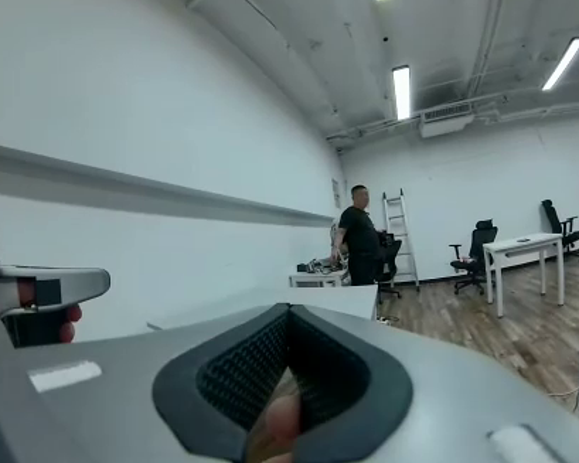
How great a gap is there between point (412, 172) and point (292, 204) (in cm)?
283.5

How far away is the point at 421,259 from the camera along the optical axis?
353.8cm

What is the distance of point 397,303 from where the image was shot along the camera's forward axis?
9.241 feet

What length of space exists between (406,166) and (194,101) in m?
3.839

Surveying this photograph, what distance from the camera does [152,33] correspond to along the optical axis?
0.912m

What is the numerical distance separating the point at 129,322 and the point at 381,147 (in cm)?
457.1

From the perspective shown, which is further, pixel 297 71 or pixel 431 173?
pixel 431 173

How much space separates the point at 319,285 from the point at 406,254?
192.8cm

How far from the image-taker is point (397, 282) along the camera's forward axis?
3688 mm

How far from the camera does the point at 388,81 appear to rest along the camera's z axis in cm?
251.9

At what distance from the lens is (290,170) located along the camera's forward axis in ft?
7.657

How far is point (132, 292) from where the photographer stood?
0.942 meters

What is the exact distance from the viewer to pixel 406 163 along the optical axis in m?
3.682

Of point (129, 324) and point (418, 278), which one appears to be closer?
point (129, 324)

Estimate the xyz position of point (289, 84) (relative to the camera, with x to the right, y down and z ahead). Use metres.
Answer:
(-0.007, -1.933, 2.421)

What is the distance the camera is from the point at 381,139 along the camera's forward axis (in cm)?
392.0

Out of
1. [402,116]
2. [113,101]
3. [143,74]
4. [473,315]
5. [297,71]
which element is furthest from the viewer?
[402,116]

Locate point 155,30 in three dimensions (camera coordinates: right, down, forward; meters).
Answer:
(-0.929, -1.320, 0.927)

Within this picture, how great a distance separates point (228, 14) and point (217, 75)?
2.387 ft

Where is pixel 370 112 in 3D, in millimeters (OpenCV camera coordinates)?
(1453, -2105, 3315)

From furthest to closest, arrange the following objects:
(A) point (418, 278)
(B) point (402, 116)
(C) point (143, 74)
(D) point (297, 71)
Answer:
(A) point (418, 278) → (B) point (402, 116) → (D) point (297, 71) → (C) point (143, 74)

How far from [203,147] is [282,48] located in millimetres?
1640

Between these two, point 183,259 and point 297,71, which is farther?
point 297,71
